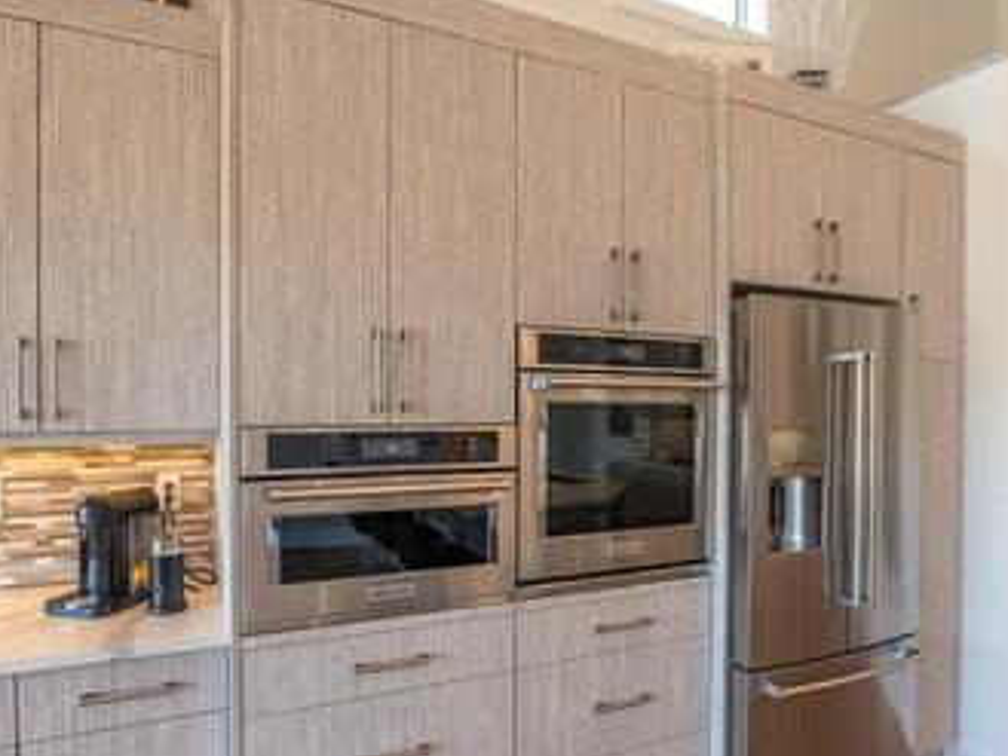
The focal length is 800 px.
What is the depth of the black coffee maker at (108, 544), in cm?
208.4
